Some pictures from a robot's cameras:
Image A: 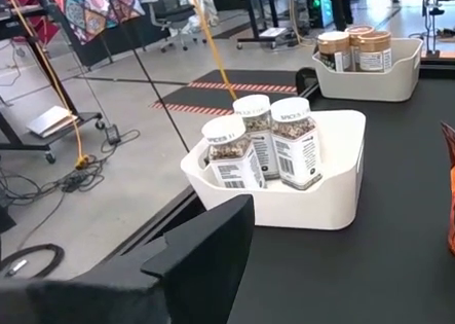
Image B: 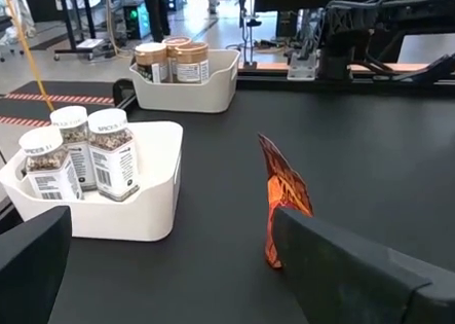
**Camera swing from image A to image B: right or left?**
right

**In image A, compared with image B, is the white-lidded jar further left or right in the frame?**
right

